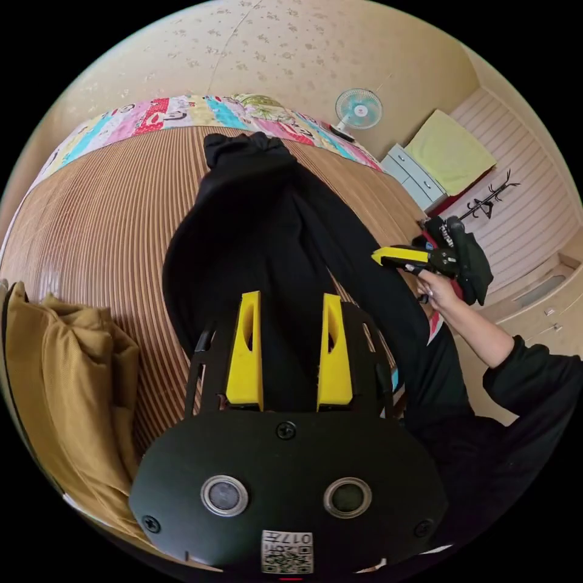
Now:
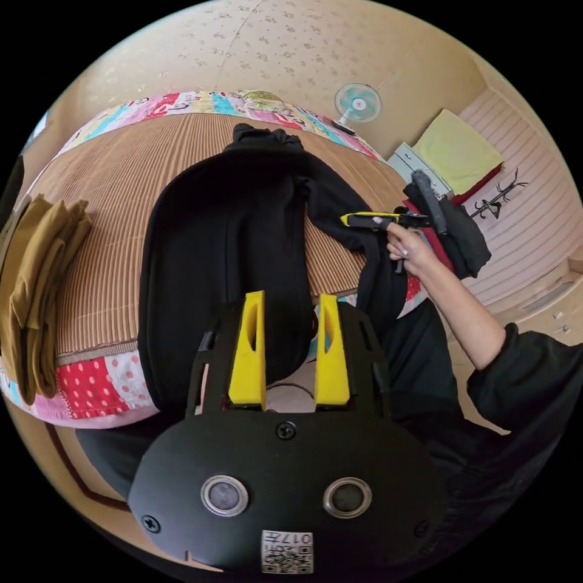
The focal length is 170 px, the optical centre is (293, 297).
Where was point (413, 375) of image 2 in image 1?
[438, 388]
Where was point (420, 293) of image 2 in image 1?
[439, 321]
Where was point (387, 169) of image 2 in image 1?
[393, 183]
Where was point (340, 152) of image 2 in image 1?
[356, 172]
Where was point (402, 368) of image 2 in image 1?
[430, 384]
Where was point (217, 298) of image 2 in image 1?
hidden
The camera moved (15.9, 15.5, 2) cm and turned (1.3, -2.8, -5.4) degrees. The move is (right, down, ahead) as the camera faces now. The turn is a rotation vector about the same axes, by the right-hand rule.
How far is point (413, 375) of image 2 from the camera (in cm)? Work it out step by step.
Same point in image 1: (438, 388)
Lens distortion: too large to triangulate
Estimated depth ≈ 33.1 cm
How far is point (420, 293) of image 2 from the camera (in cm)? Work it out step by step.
Same point in image 1: (439, 321)
Lens distortion: too large to triangulate
Estimated depth ≈ 43.6 cm
